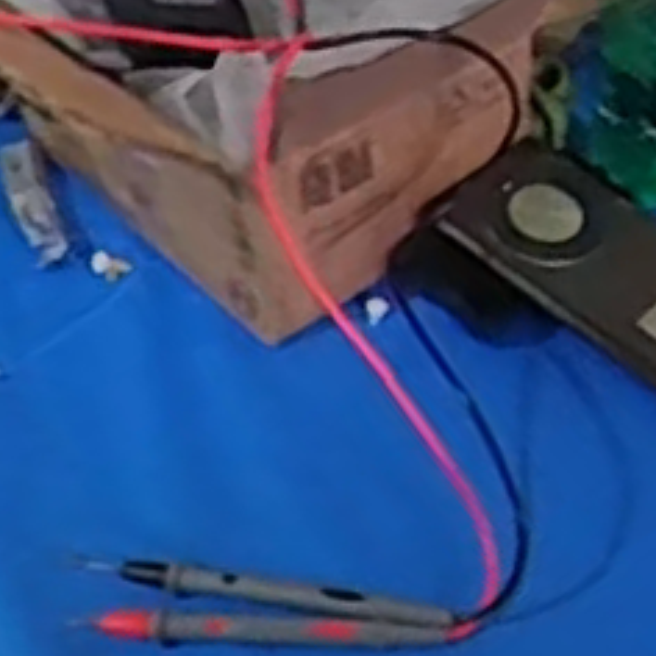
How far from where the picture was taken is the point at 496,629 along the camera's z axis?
1.955ft

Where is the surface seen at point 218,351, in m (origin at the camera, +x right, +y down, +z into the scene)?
(-0.047, 0.010, 0.701)

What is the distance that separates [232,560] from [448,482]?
0.088 m

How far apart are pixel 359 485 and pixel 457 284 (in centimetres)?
11.4

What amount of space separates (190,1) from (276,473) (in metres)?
0.223

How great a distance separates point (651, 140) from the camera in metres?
0.740

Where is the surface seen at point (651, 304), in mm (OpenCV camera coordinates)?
(138, -10, 680)

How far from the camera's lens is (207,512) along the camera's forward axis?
0.637 metres

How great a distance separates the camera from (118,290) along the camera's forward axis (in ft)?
2.386

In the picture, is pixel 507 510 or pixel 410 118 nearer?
pixel 507 510

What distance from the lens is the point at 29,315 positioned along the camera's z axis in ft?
2.412

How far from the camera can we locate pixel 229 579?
61.5cm

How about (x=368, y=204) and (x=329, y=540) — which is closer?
(x=329, y=540)

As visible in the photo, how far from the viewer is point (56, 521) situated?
0.648 metres

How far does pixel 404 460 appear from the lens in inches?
24.38

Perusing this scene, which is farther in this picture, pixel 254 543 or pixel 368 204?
pixel 368 204

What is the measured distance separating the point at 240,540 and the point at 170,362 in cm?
10.5

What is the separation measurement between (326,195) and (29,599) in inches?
7.82

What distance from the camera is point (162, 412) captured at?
0.681 meters

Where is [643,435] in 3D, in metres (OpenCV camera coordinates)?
(0.133, 0.045, 0.674)

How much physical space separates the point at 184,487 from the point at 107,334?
0.314ft
